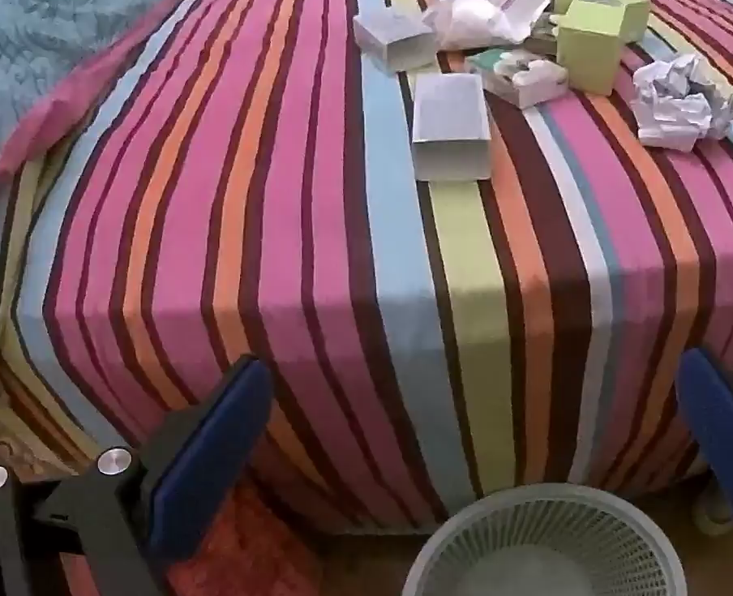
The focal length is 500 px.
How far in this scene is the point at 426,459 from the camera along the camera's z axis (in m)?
0.355

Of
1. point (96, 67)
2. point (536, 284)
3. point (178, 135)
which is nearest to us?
point (536, 284)

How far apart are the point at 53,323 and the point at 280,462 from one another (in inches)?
7.44

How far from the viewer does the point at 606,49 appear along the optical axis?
1.009 ft

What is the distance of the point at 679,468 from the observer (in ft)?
1.409

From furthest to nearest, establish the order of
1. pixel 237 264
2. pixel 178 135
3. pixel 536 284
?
1. pixel 178 135
2. pixel 237 264
3. pixel 536 284

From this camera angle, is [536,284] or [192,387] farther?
[192,387]

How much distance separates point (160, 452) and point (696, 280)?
28.6cm

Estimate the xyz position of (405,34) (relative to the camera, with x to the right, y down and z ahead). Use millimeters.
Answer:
(25, -216, 372)

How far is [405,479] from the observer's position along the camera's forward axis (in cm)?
37.9

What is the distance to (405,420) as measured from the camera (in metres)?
0.320

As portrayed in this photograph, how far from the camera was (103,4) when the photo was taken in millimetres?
471

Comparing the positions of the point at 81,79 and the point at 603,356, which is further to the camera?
the point at 81,79

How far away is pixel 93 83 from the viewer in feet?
1.398

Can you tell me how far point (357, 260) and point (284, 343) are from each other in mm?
63

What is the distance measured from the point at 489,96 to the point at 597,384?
0.227m

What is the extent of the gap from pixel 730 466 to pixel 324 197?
0.270m

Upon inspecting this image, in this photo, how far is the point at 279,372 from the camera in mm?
292

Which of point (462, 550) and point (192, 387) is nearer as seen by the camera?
point (192, 387)

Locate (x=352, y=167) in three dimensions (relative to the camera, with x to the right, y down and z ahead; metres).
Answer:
(-0.011, -0.084, 0.319)

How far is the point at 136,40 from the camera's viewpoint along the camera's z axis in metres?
0.503

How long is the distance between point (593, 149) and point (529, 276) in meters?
0.114

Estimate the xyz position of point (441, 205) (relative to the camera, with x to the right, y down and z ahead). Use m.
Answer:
(0.044, -0.055, 0.290)
